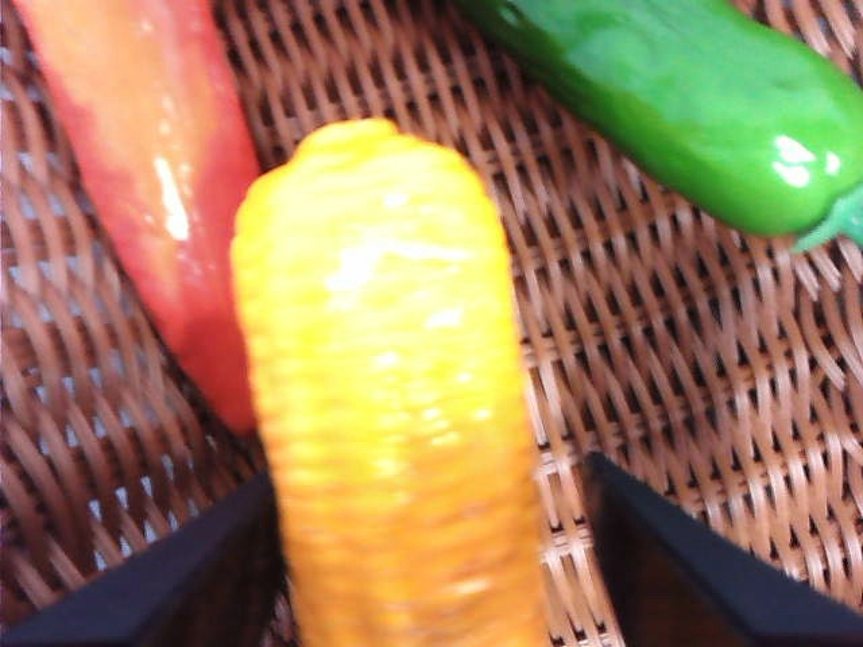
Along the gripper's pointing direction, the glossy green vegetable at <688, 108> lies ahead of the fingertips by one centimetre.
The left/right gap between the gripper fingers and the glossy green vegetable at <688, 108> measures four centimetres to the right.
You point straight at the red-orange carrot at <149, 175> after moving five centimetres to the left and six centimetres up.
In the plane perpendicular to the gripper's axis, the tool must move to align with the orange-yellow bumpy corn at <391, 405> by one centimetre to the left and three centimetres up.
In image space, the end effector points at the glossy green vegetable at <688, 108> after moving up.
